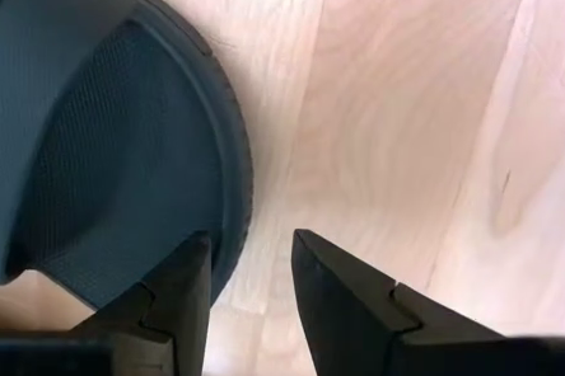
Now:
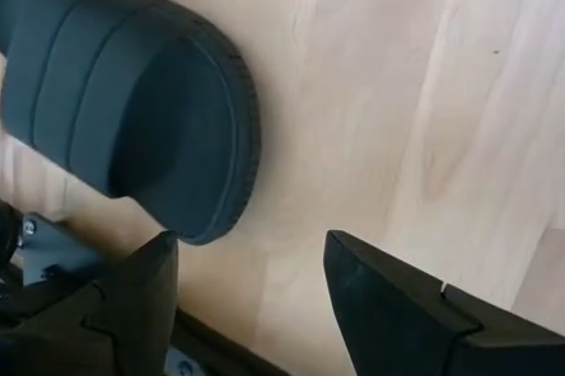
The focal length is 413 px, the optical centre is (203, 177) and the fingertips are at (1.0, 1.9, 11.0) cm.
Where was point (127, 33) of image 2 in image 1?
[30, 8]
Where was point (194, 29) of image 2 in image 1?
[142, 6]
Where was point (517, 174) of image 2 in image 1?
out of view
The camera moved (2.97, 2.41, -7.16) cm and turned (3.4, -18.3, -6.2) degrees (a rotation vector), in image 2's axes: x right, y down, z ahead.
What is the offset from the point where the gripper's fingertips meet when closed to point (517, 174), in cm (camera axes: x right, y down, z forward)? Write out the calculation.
In image 1: out of view, so can't triangulate
Depth by eye ≈ 13.2 cm
Right of the camera ≈ 10.2 cm
Down from the camera ≈ -0.1 cm
From the fingertips = (right, down, depth) − fingertips = (10.2, -0.1, 13.2) − (1.0, 1.9, 11.0) = (9.2, -2.0, 2.2) cm
Between the fingers? no
